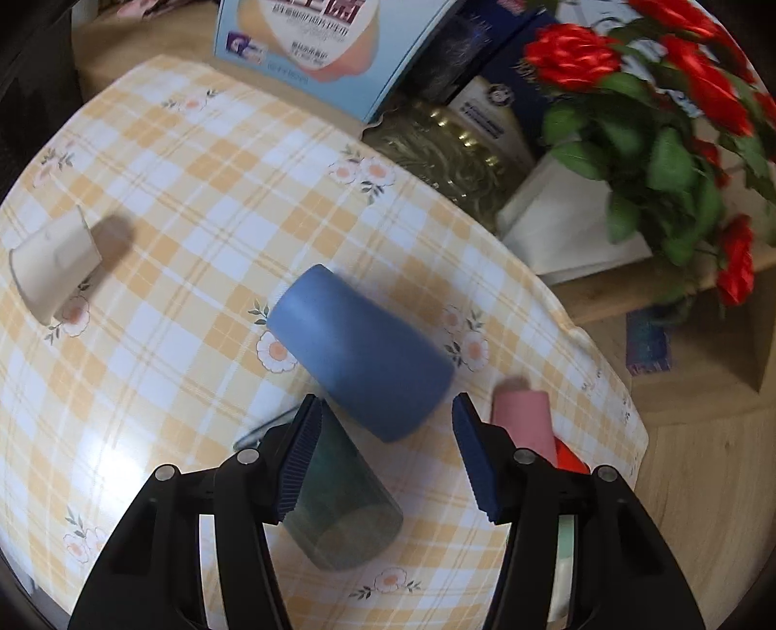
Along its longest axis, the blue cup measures 10 cm.
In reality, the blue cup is 6 cm wide.
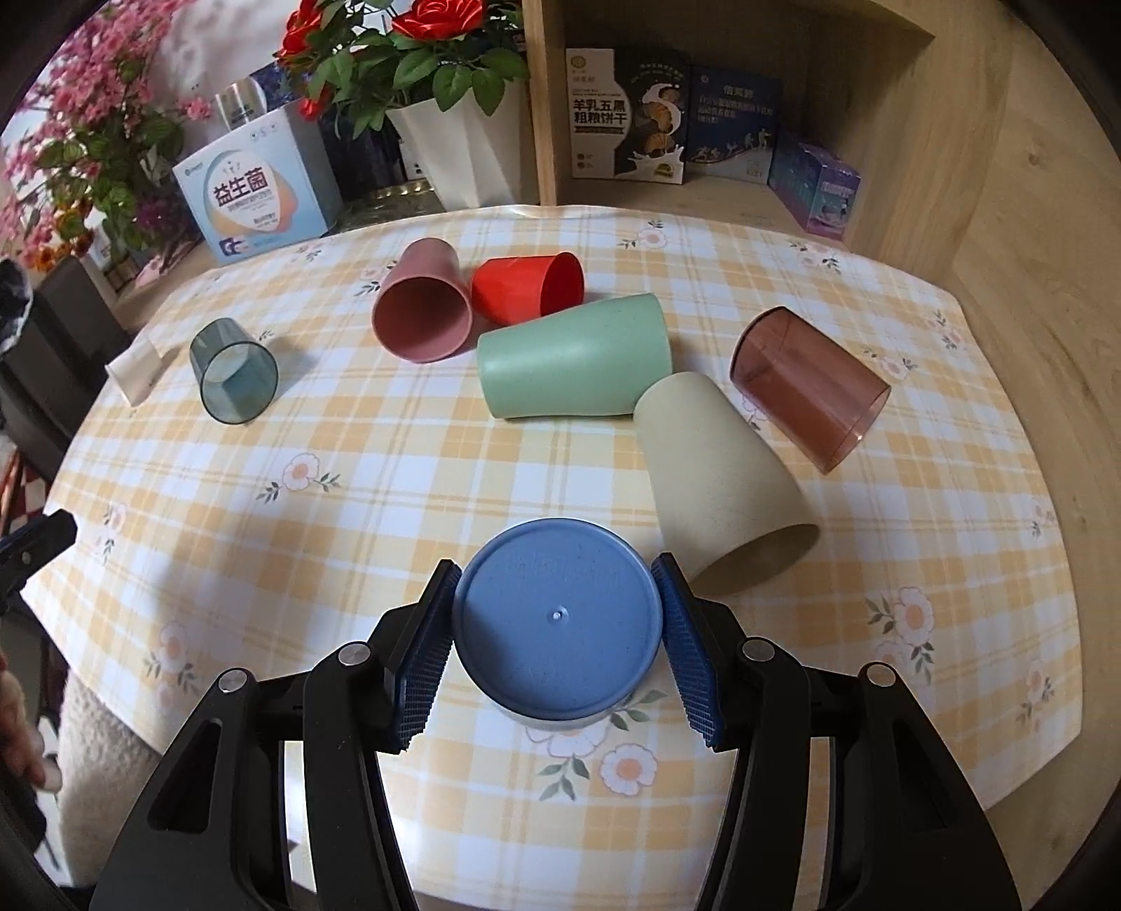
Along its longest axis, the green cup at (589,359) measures 11 cm.
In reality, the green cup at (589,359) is 6 cm wide.
